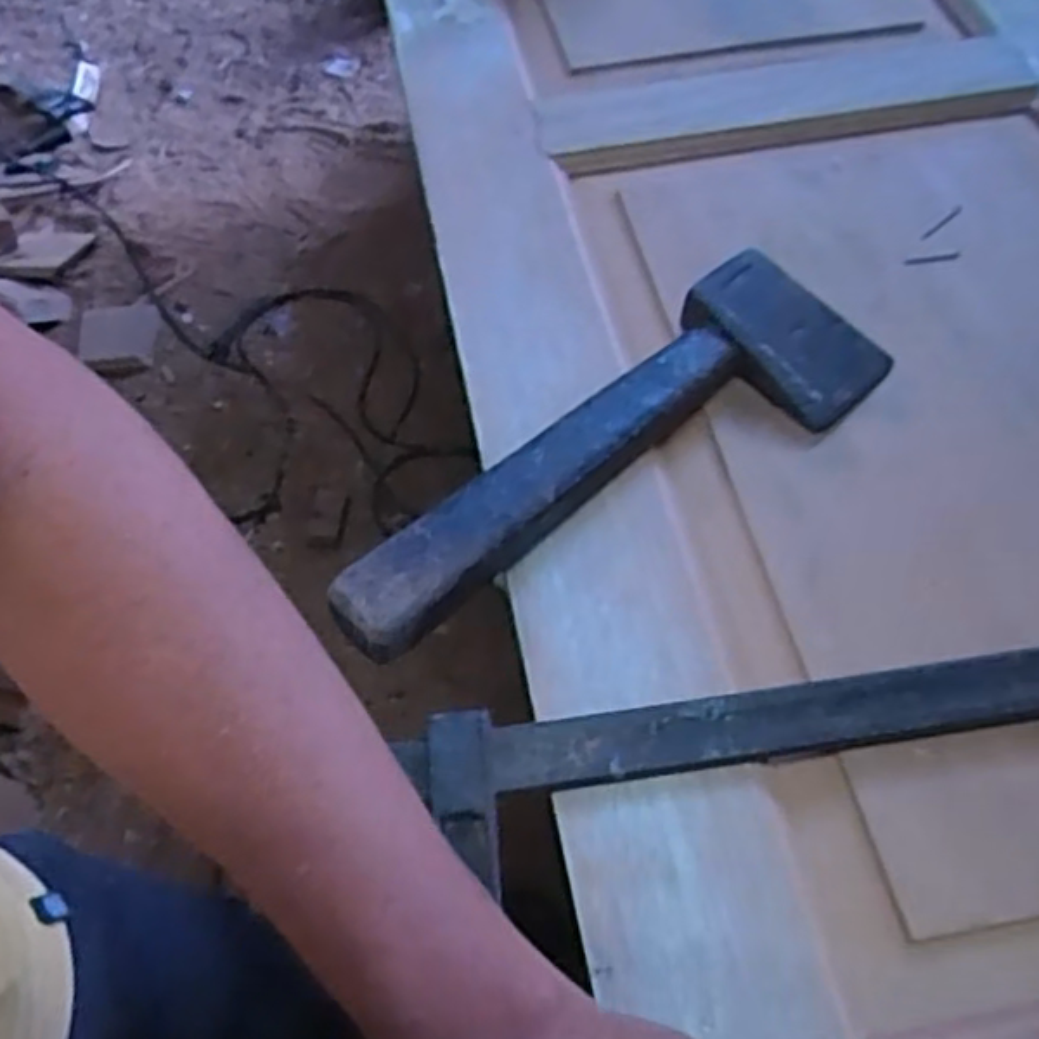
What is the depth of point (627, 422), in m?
0.50
